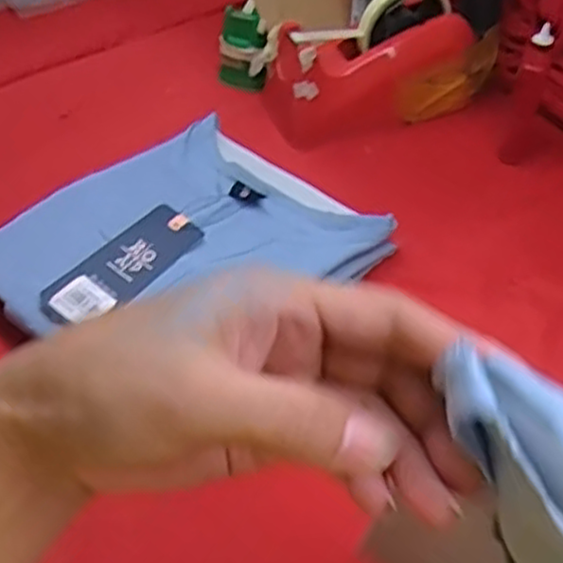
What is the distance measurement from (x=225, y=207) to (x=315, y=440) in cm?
41.2

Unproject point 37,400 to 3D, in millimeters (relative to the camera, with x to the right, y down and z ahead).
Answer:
(-68, 33, 206)

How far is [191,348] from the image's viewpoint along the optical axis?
0.197 m

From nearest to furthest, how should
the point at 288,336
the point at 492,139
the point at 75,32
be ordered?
the point at 288,336
the point at 492,139
the point at 75,32

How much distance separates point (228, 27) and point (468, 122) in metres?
0.252

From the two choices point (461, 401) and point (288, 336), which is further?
point (288, 336)

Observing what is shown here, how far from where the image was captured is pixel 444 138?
0.712m

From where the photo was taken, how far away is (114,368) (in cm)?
19.8

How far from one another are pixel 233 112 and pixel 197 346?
23.41 inches

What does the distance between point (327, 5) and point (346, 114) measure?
16.6 cm

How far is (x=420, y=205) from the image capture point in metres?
0.645

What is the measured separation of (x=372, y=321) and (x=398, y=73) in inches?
21.05

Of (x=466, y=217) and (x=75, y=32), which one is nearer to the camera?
(x=466, y=217)

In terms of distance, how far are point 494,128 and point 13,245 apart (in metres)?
0.451

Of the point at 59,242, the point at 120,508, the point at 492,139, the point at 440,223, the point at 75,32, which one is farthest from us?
the point at 75,32

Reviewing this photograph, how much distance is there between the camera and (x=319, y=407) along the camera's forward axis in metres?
0.194

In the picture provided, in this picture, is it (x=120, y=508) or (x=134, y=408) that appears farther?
(x=120, y=508)

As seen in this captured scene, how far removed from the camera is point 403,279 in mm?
580

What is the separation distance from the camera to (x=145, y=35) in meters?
0.822

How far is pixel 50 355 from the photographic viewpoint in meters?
0.208

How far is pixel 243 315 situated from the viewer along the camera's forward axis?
207 mm

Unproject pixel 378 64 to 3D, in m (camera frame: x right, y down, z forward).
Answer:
(0.089, -0.197, 0.692)

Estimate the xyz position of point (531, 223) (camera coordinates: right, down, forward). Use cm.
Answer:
(21.0, -4.8, 63.3)
